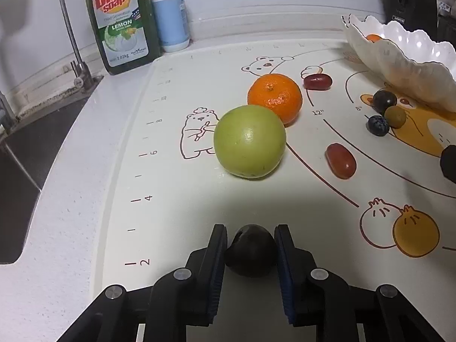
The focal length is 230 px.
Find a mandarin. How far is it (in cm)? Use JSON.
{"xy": [274, 97], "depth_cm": 17.9}
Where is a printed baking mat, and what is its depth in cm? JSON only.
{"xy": [328, 217], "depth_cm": 14.1}
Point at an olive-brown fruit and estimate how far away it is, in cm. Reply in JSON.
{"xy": [395, 116], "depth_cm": 18.9}
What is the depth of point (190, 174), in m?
0.172
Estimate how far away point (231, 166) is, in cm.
14.3
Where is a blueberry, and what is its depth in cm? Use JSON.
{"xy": [377, 125], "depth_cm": 18.5}
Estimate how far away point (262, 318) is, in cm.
10.2
